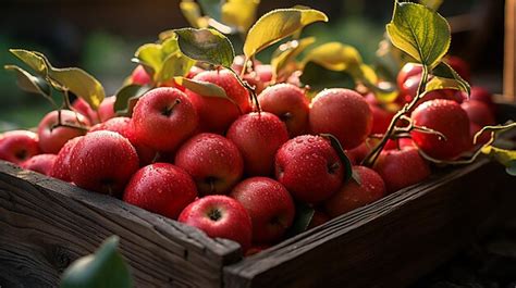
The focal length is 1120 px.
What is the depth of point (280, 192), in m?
1.142
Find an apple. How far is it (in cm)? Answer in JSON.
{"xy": [220, 218], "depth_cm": 107.8}
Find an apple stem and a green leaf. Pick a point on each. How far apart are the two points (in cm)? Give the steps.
Apple stem: at (395, 119), depth ≈ 124.7 cm
Green leaf: at (279, 27), depth ≈ 122.7 cm
Offset across the image ≈ 16.4 cm
Depth offset = 124.7 − 122.7 = 2.0 cm
Total distance = √(offset across the image² + depth offset²) = √(16.4² + 2.0²) = 16.5 cm
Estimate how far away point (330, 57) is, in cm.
146.1
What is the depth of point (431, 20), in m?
1.168
